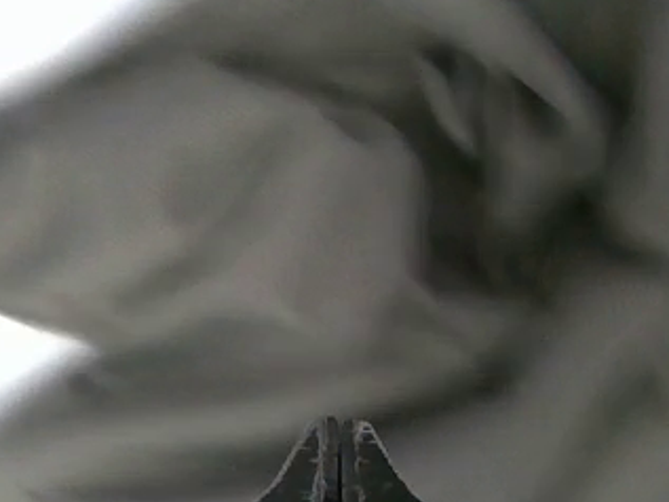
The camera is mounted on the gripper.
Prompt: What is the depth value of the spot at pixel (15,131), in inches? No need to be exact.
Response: 8 in

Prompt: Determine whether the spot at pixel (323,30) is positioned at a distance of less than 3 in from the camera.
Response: no

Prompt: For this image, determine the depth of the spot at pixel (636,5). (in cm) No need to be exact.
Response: 15 cm

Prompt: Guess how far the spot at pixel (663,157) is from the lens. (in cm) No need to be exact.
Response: 15 cm

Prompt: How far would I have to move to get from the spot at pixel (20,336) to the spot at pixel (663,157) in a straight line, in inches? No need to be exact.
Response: 7 in

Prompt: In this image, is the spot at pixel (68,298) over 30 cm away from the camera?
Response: no

